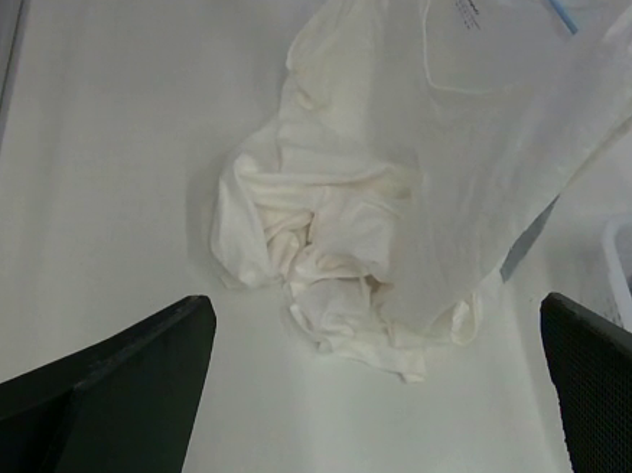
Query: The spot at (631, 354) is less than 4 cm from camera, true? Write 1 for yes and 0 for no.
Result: 0
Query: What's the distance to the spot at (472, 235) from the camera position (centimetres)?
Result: 36.5 cm or so.
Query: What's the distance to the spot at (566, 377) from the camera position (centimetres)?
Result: The depth is 12.4 cm.
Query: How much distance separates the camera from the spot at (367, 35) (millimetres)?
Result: Looks like 574 mm.
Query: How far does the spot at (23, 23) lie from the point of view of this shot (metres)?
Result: 0.613 m, roughly.
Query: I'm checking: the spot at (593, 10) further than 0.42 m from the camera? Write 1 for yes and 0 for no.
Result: 0
